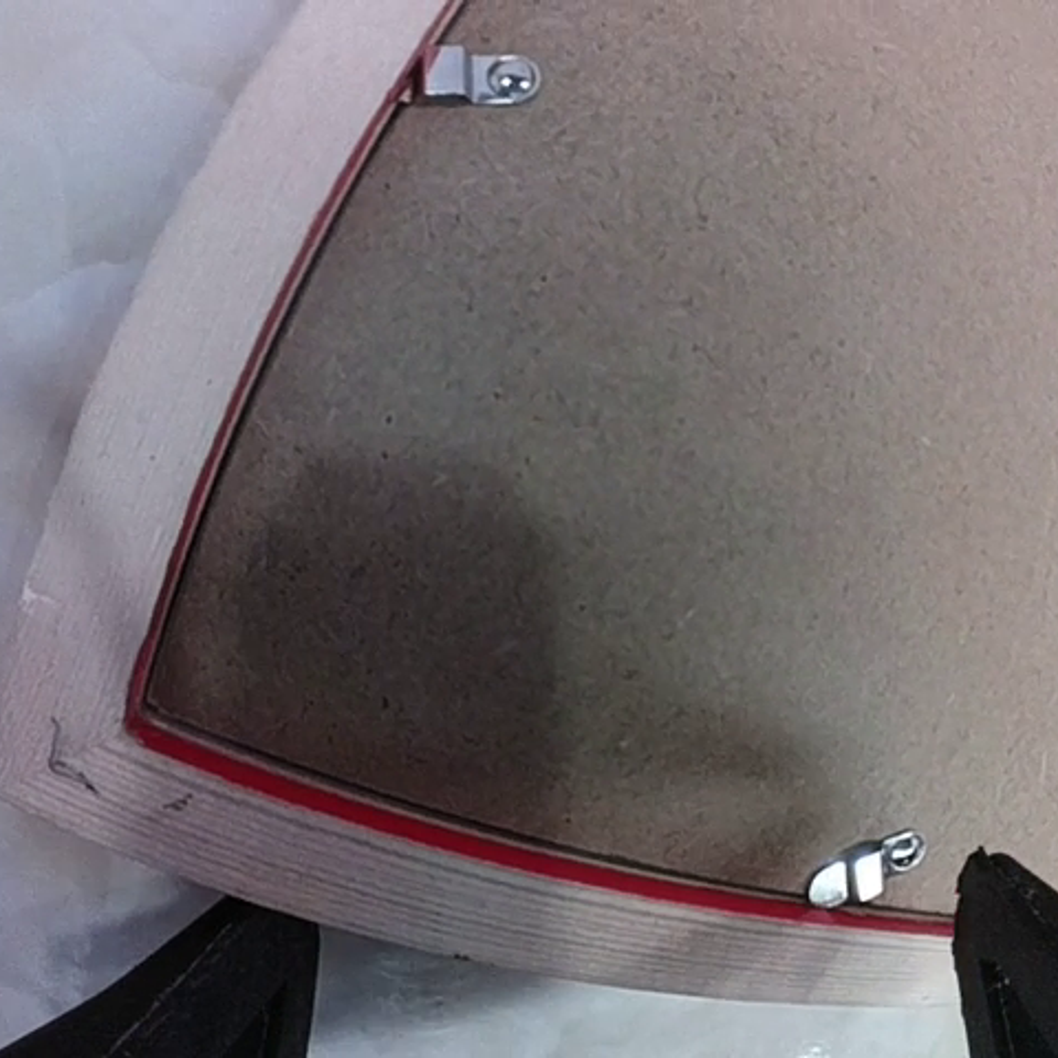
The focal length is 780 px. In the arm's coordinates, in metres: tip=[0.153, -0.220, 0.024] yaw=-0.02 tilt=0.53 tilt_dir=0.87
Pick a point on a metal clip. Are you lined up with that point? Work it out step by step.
Metal clip: pixel (459, 76)
Where the gripper would land: (626, 910)
Offset right in the image ~ -0.018 m
Offset up in the image ~ 0.111 m
Image right, in the arm's axes = (cos(yaw), sin(yaw)) = (cos(-0.02), sin(-0.02)) = (1.000, -0.020)
Image up, in the arm's axes = (-sin(yaw), cos(yaw)) = (0.020, 1.000)
Move = offset right * image right + offset up * image up = -0.018 * (1.000, -0.020) + 0.111 * (0.020, 1.000) = (-0.016, 0.111) m
Goal = tip + move = (0.153, -0.220) + (-0.016, 0.111) = (0.137, -0.109) m
Distance to move = sqrt((-0.016)**2 + 0.111**2) = 0.112 m
Lined up (within 0.02 m)? 0.112 >= 0.02, so no
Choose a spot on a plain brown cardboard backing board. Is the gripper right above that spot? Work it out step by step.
Plain brown cardboard backing board: pixel (779, 446)
Where the gripper would land: (626, 910)
Offset right in the image ~ 0.027 m
Offset up in the image ~ 0.062 m
Image right, in the arm's axes = (cos(yaw), sin(yaw)) = (cos(-0.02), sin(-0.02)) = (1.000, -0.020)
Image up, in the arm's axes = (-sin(yaw), cos(yaw)) = (0.020, 1.000)
Move = offset right * image right + offset up * image up = 0.027 * (1.000, -0.020) + 0.062 * (0.020, 1.000) = (0.028, 0.061) m
Goal = tip + move = (0.153, -0.220) + (0.028, 0.061) = (0.181, -0.159) m
Distance to move = sqrt(0.028**2 + 0.061**2) = 0.067 m
Lined up (within 0.02 m)? 0.067 >= 0.02, so no
